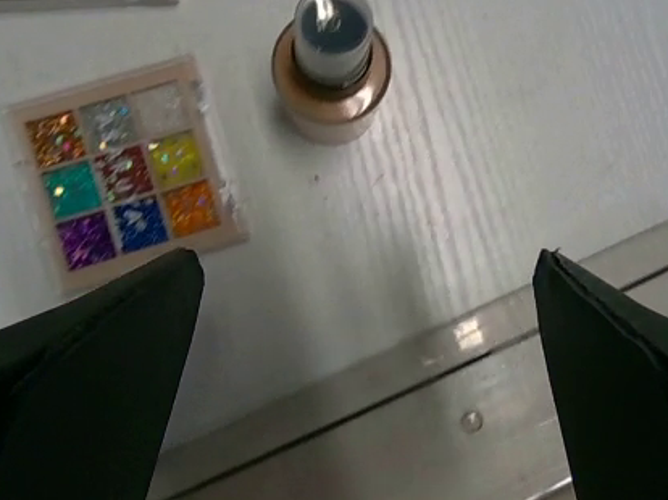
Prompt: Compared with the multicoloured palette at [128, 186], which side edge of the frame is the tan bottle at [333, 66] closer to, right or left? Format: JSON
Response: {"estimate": "right"}

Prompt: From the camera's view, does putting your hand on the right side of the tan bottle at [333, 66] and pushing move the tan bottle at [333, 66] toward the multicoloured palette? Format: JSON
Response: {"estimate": "yes"}

